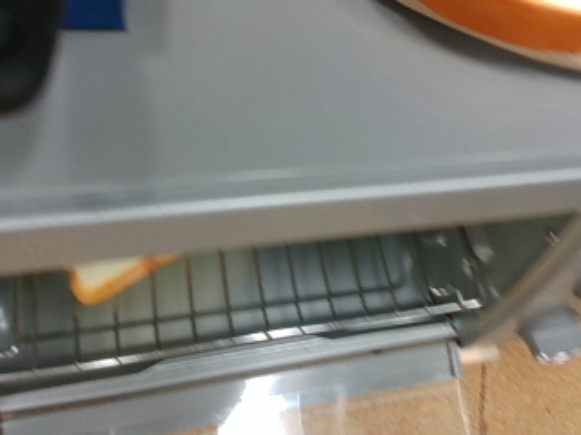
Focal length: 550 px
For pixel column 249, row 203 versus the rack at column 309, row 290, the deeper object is the rack at column 309, row 290.
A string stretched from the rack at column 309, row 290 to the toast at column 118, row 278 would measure 0.135 m.
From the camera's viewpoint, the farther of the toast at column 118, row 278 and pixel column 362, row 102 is the toast at column 118, row 278.
